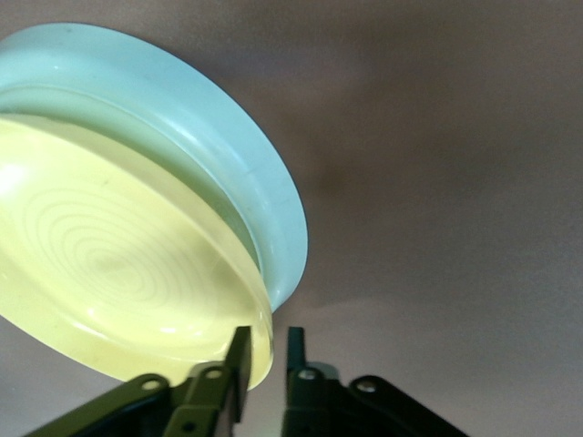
| jaw alignment to the yellow plate at (124, 273) | 7.5 cm left, 3.1 cm up |
| sensor-to-yellow plate at (124, 273) distance | 17.7 cm |
